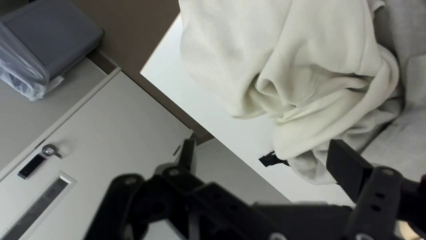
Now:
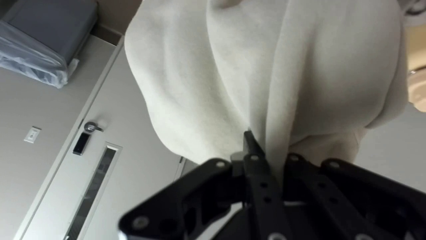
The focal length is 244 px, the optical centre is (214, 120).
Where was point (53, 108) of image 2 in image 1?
[15, 119]
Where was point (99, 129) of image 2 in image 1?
[58, 155]
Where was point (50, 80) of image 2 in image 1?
[24, 90]
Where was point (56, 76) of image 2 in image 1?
[32, 88]
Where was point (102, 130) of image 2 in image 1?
[61, 157]
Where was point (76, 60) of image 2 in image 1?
[61, 78]
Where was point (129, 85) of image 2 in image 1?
[108, 116]
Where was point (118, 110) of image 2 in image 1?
[86, 139]
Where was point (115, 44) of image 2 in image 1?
[108, 73]
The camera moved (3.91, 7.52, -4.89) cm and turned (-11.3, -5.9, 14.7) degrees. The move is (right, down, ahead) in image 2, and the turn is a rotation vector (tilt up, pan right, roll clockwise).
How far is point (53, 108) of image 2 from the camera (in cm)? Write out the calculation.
Same point in image 1: (15, 119)
Lens distortion: small
With the camera's turn undone = (15, 119) rotated by (11.3, 5.9, -14.7) degrees = (53, 117)
Shift in y = 117 − 108 = 9 px, too small to triangulate
Depth by eye ≈ 199.5 cm
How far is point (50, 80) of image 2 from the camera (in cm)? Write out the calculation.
Same point in image 1: (24, 90)
Lens distortion: small
With the camera's turn undone = (24, 90) rotated by (11.3, 5.9, -14.7) degrees = (50, 89)
Shift in y = 89 − 80 = 9 px, too small to triangulate
Depth by eye ≈ 188.7 cm
